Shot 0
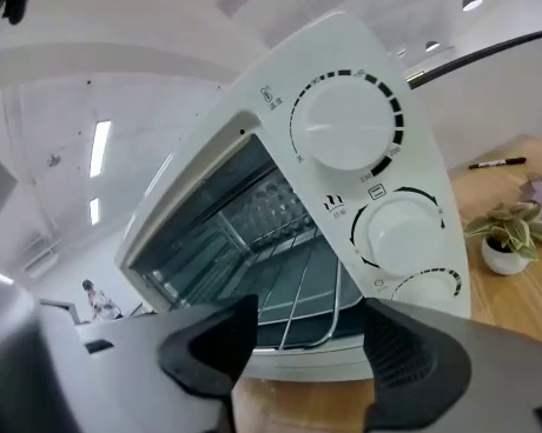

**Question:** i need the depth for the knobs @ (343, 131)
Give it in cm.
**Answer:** 6.5

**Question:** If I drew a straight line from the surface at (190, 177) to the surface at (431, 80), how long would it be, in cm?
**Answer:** 51.7

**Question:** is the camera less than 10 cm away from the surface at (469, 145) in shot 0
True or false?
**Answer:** false

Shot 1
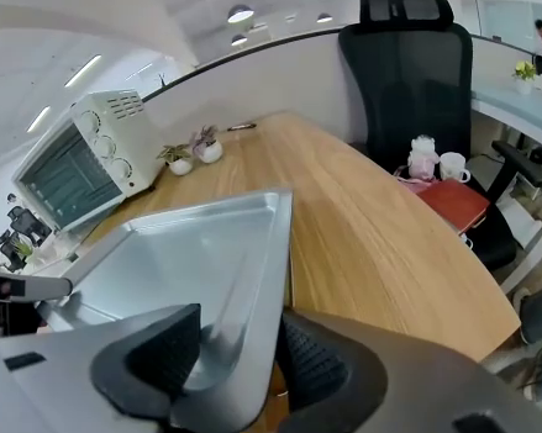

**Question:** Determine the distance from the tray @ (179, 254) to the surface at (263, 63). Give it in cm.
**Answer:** 70.1

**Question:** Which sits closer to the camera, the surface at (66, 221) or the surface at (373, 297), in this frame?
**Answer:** surface at (373, 297)

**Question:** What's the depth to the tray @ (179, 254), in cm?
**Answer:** 15.3

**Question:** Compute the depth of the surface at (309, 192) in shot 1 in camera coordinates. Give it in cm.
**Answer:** 23.8

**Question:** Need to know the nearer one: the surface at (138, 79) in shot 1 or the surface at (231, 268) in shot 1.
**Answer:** surface at (231, 268) in shot 1

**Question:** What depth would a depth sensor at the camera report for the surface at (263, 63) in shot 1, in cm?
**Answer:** 54.8

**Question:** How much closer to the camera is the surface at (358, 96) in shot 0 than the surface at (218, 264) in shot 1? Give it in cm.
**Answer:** 8.1

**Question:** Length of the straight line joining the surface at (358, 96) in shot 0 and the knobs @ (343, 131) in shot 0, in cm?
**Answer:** 1.6

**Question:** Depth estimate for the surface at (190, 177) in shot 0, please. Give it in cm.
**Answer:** 12.3

